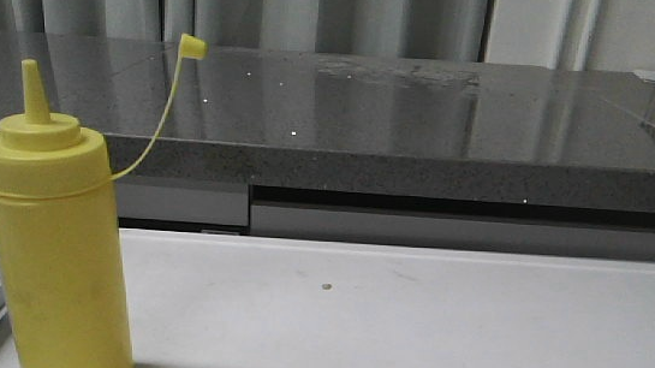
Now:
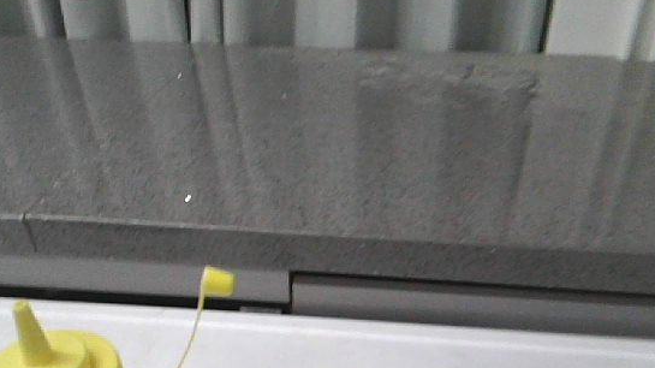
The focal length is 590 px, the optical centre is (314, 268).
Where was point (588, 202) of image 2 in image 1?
[511, 140]
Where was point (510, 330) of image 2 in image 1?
[445, 250]
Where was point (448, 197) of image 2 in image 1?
[391, 133]
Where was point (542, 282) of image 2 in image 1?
[470, 196]
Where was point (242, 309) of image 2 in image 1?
[203, 231]
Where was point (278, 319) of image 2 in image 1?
[236, 237]
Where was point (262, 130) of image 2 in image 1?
[227, 91]
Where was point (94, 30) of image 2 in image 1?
[71, 29]
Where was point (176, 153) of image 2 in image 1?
[147, 99]
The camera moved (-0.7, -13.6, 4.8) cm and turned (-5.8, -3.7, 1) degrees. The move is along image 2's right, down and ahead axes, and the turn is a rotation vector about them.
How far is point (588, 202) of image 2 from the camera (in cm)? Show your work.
Match in image 1: (511, 140)
Lens distortion: small
Corrected for the turn = (511, 140) rotated by (5.8, 3.7, -1) degrees = (558, 68)
Disparity in y = 68 - 202 = -134 px
Pixels from centre = 68 - 268 = -200 px
Depth = (focal length × move down - pixels from centre × move ahead) / disparity = (590 × (-13.6) - (-200) × 4.8) / (-134) = (-8024 - (-960)) / (-134) = -7064 / (-134) = 52.7 cm
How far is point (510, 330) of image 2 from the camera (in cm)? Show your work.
Match in image 1: (445, 250)
Lens distortion: small
Corrected for the turn = (445, 250) rotated by (5.8, 3.7, -1) degrees = (486, 186)
Disparity in y = 186 - 330 = -144 px
Pixels from centre = 186 - 268 = -82 px
Depth = (focal length × move down - pixels from centre × move ahead) / disparity = (590 × (-13.6) - (-82) × 4.8) / (-144) = (-8024 - (-393.6)) / (-144) = -7630.4 / (-144) = 53.0 cm
